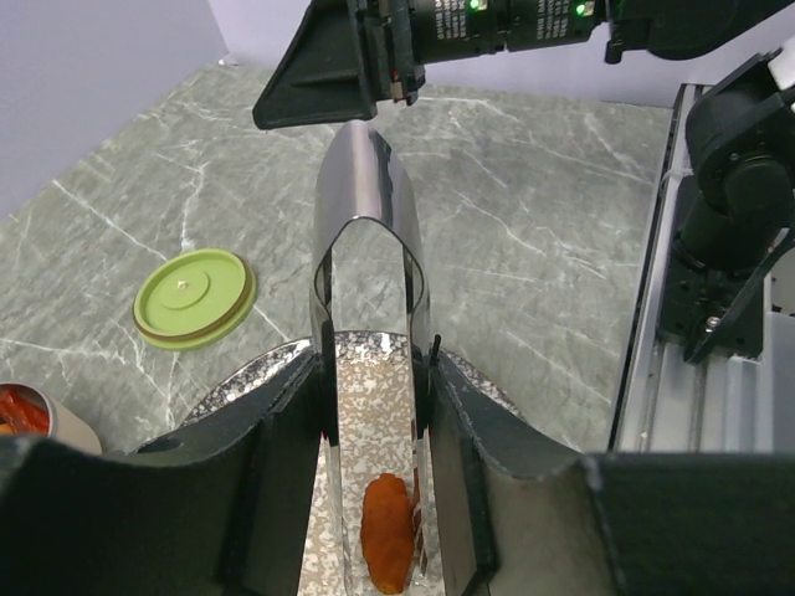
How far do I need to slide sideways to line up with the food seen at (22, 416)?
(A) left: 25.4cm
(B) right: 25.4cm
A
In a straight line, how far is the green lid seen at (191, 303) from the fingertips?
(A) 9.7cm
(B) 18.2cm
(C) 5.2cm
(D) 34.3cm
D
How much reach is still needed along the approach axis to get level with the food seen at (22, 416)?
(A) 4.1cm
(B) 6.6cm
B
